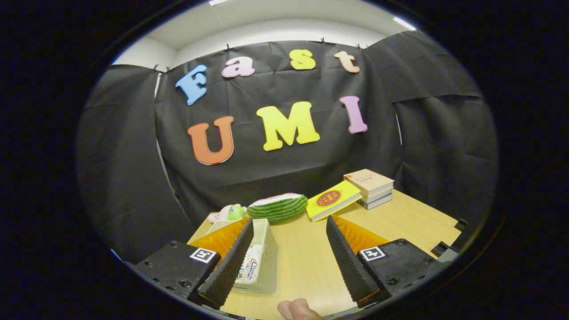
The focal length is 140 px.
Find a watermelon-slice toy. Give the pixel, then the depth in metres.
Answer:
(278, 206), 0.593 metres

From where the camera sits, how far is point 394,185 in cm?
95.1

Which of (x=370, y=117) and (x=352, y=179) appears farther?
(x=370, y=117)

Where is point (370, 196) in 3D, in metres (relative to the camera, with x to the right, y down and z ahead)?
(0.377, 0.181, 0.559)

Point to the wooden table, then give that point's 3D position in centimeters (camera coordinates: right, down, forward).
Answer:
(400, 222), at (47.2, 29.5, 40.4)

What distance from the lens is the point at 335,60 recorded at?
796mm

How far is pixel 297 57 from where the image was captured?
0.777 meters

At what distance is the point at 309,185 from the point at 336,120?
51.0cm

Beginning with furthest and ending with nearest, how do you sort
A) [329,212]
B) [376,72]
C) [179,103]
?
[376,72] > [179,103] > [329,212]

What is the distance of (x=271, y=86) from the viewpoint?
797mm

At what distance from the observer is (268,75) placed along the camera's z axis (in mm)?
781

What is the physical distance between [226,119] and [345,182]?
81.4 cm

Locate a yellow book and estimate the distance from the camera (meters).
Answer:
(333, 199), 0.637 meters

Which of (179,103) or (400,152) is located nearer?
(179,103)

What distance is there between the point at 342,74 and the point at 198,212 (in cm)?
158.9

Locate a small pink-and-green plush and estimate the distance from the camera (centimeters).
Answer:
(229, 214), 55.9 centimeters

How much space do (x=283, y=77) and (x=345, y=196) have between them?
2.942 feet

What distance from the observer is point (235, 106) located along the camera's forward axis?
782 millimetres

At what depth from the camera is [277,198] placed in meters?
0.627

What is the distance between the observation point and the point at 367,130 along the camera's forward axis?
0.886m

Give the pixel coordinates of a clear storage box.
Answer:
[262, 262]

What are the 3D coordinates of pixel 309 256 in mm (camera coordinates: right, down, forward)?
(70, 370, 380)
